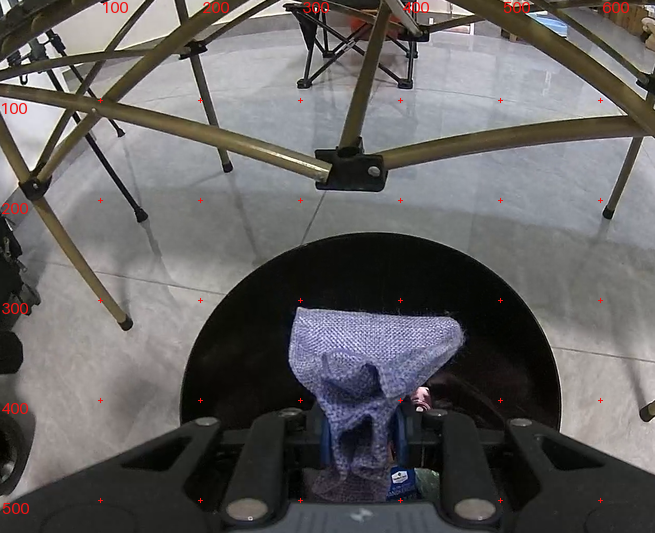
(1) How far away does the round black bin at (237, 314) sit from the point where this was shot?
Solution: Roughly 0.256 m.
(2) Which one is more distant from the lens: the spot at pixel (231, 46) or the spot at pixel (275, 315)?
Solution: The spot at pixel (231, 46).
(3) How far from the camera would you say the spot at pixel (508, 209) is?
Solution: Roughly 0.667 m.
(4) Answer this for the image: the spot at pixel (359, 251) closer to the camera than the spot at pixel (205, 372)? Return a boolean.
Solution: False
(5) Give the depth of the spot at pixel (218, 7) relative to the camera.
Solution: Roughly 0.191 m.
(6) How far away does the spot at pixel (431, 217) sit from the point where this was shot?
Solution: Roughly 0.670 m.
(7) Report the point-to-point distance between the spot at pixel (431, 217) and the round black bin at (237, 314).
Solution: Roughly 0.495 m.
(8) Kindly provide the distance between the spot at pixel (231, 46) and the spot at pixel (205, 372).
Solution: Roughly 1.860 m.
